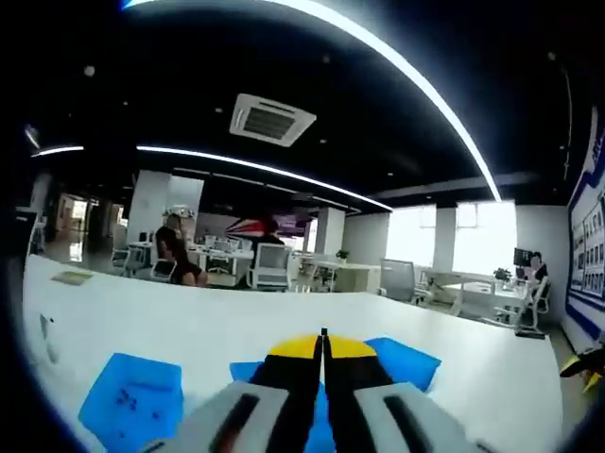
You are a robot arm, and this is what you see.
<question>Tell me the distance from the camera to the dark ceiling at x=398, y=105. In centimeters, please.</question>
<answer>165 cm</answer>
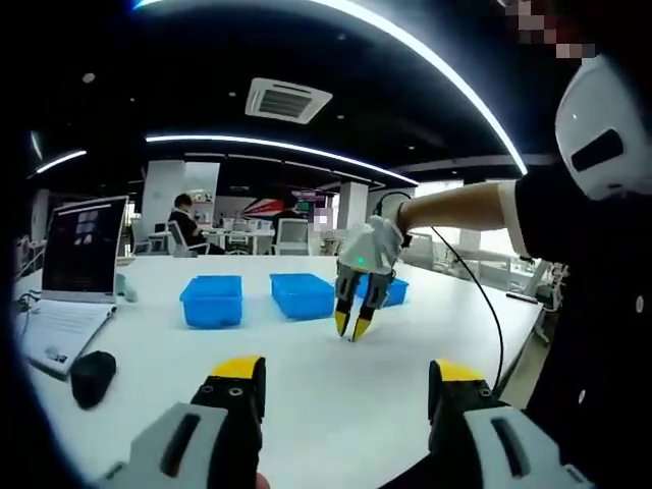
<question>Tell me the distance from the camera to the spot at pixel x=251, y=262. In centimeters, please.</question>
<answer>93 cm</answer>
